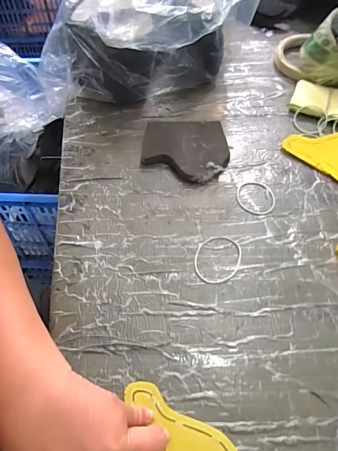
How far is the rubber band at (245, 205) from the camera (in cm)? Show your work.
Edges: (235, 199), (275, 199)
Actual size ≈ 4.8 cm
Apparent size = 275 - 235 = 40 px
Focal length ≈ 370 px
Depth = focal length * actual size / apparent size = 370 * 4.8 / 40 = 44.4 cm
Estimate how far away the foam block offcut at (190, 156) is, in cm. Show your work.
Edges: (141, 152), (229, 152)
Actual size ≈ 11.7 cm
Apparent size = 229 - 141 = 88 px
Depth = focal length * actual size / apparent size = 370 * 11.7 / 88 = 49.2 cm
